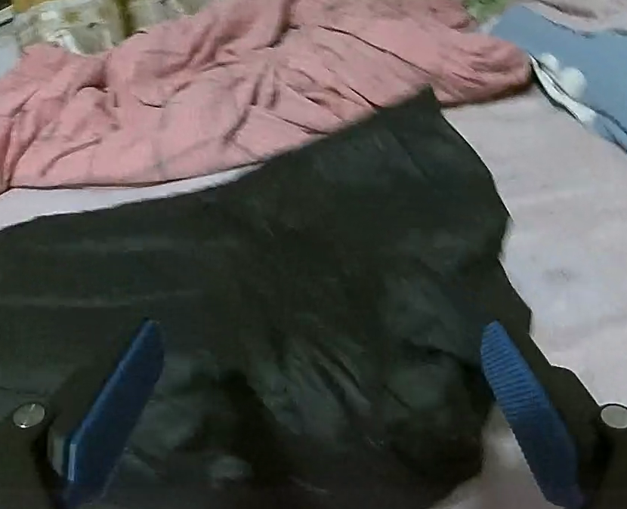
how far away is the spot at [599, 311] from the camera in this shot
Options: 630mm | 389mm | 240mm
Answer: 240mm
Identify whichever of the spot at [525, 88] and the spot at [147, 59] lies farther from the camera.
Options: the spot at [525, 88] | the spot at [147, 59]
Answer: the spot at [147, 59]
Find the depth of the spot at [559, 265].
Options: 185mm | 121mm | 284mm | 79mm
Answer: 284mm
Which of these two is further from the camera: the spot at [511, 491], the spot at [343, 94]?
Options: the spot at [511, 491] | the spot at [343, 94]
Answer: the spot at [343, 94]
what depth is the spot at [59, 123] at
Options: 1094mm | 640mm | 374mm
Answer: 640mm
